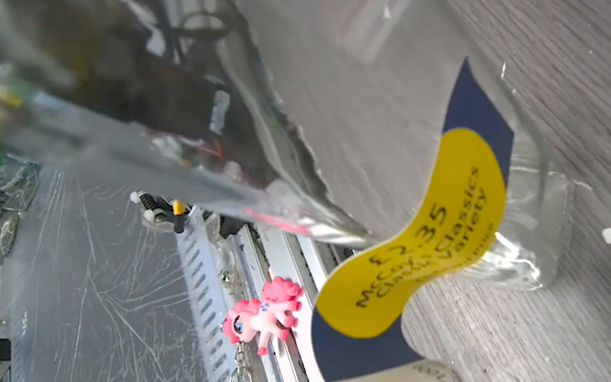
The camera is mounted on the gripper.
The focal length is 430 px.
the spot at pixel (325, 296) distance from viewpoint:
92 mm
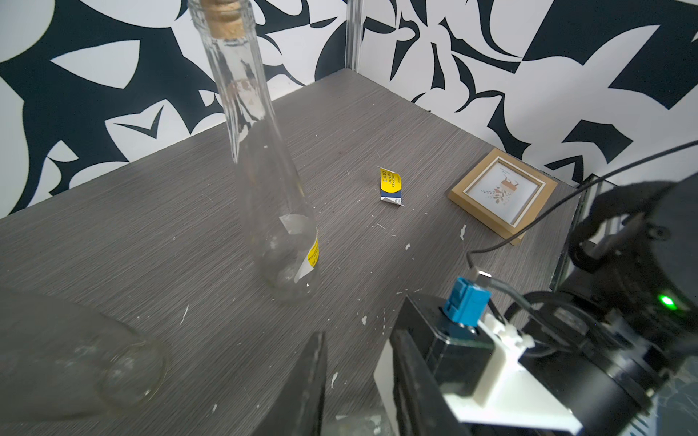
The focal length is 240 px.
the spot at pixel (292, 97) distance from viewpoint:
668 mm
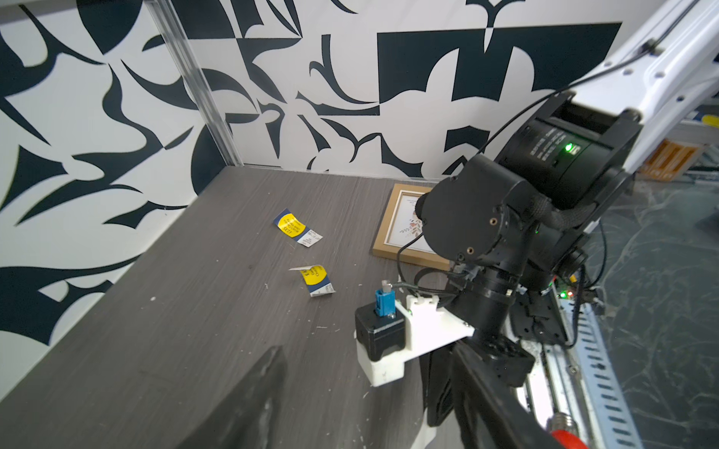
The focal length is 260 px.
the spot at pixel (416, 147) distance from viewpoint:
665 mm
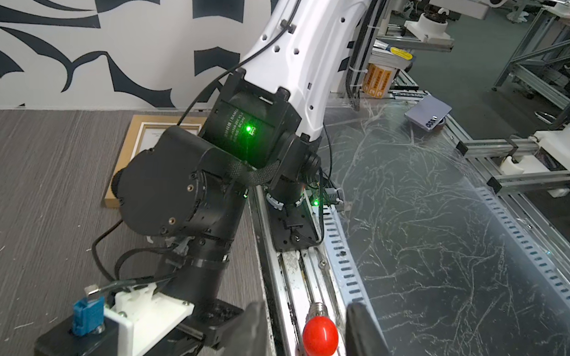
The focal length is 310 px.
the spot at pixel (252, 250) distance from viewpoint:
476 mm
